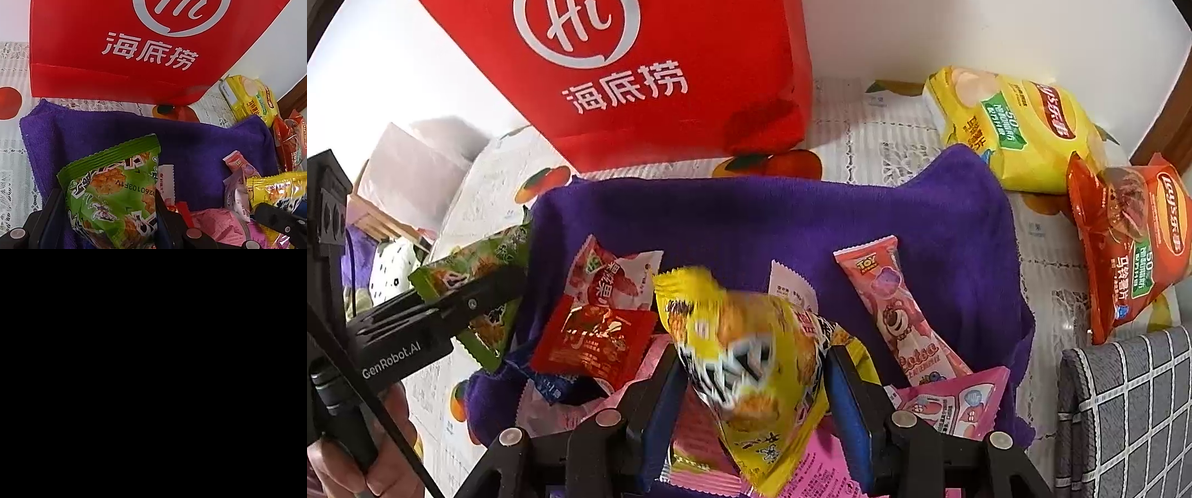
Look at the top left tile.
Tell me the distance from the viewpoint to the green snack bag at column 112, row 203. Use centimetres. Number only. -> 9
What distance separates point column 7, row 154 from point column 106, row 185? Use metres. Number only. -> 0.13
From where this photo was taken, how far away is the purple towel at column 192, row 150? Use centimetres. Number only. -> 25
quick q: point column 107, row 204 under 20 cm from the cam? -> yes
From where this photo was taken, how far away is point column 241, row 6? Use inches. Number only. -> 6
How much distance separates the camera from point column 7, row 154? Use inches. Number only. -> 6
